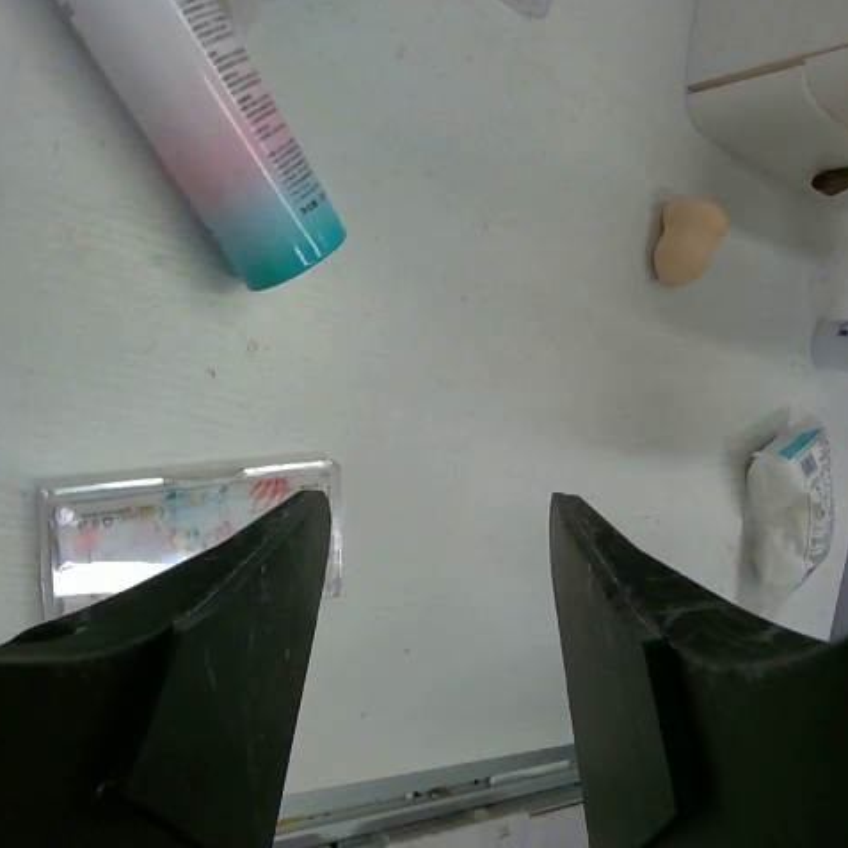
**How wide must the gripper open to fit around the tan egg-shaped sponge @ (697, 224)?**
0.033 meters

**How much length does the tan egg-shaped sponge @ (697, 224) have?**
0.055 meters

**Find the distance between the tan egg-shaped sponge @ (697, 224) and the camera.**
0.421 meters

